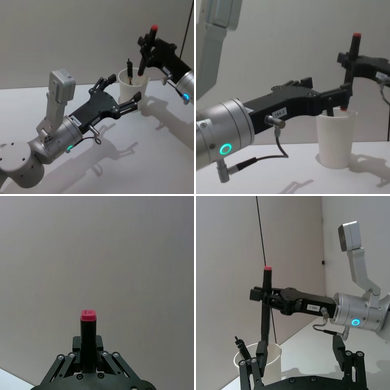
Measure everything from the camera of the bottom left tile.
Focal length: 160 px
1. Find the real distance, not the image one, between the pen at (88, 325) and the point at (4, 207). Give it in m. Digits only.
0.390
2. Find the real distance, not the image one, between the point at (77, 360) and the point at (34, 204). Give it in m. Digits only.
0.324
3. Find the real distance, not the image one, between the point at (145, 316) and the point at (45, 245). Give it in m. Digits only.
0.234
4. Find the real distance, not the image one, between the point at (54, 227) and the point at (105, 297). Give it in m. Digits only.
0.168
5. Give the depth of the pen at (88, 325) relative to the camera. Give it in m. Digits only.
0.125
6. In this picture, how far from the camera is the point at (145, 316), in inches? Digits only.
10.1
